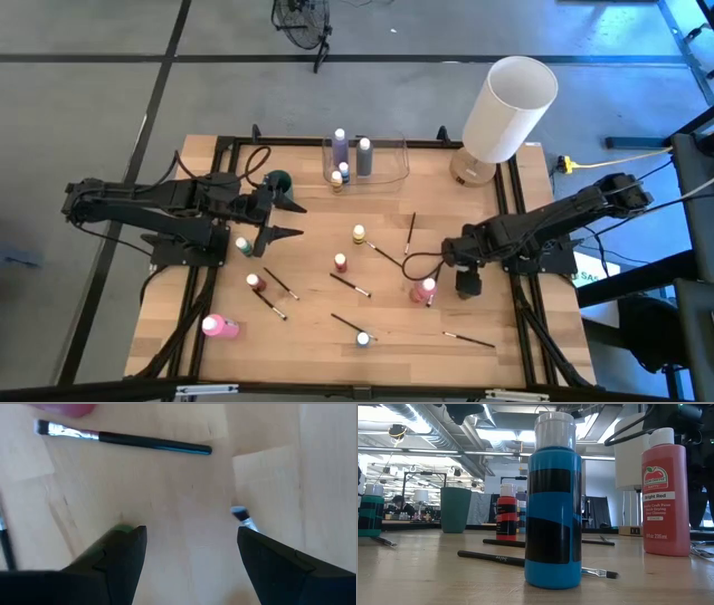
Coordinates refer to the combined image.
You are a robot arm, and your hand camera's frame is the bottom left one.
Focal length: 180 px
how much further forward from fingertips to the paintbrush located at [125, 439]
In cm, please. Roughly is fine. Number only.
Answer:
4
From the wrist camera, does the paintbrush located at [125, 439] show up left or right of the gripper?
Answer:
left
